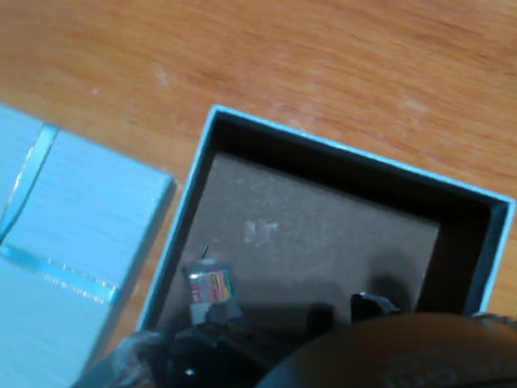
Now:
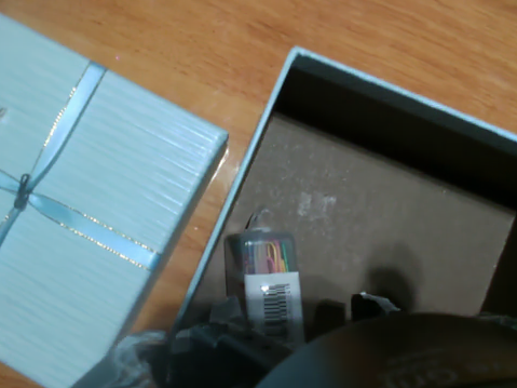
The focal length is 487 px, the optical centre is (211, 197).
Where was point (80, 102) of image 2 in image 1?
[37, 160]
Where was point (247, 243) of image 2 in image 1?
[191, 276]
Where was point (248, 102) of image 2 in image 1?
[193, 143]
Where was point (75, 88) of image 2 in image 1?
[32, 148]
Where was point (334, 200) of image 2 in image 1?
[276, 226]
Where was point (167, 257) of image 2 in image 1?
[130, 290]
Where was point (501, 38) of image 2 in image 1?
[415, 66]
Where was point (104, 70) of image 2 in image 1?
[56, 130]
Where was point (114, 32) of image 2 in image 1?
[68, 90]
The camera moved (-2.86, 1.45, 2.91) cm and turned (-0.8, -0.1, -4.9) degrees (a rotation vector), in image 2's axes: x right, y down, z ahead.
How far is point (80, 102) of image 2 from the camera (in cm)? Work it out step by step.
In image 1: (37, 160)
Lens distortion: small
Without the rotation = (37, 160) rotated by (0.8, 0.1, 4.9) degrees = (42, 138)
Parallax in x = 42 - 80 = -38 px
Pixels from centre = 42 - 211 = -169 px
Depth = (focal length × move right - pixels from centre × move ahead) / parallax = (487 × (-2.86) - (-169) × 2.91) / (-38) = (-1392.82 - (-491.79)) / (-38) = -901.03 / (-38) = 23.7 cm
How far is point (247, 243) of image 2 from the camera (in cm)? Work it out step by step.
In image 1: (191, 276)
Lens distortion: small
Without the rotation = (191, 276) rotated by (0.8, 0.1, 4.9) degrees = (186, 267)
Parallax in x = 186 - 247 = -61 px
Pixels from centre = 186 - 211 = -25 px
Depth = (focal length × move right - pixels from centre × move ahead) / parallax = (487 × (-2.86) - (-25) × 2.91) / (-61) = (-1392.82 - (-72.75)) / (-61) = -1320.07 / (-61) = 21.6 cm
